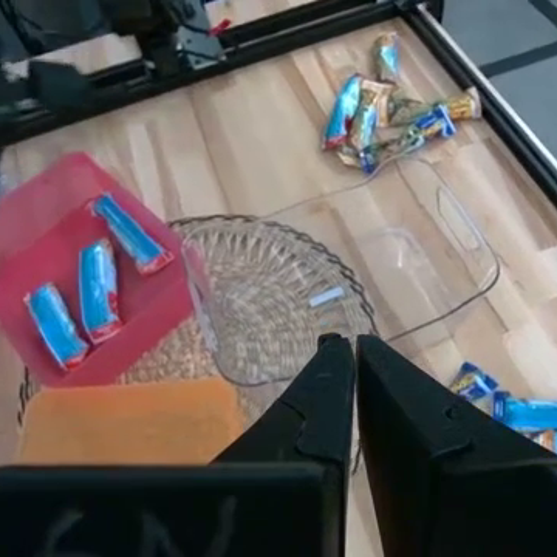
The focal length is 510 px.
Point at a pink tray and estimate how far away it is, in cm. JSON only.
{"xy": [13, 252], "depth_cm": 60.7}
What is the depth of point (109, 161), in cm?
67.9
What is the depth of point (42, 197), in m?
0.599
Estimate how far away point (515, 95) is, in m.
1.836
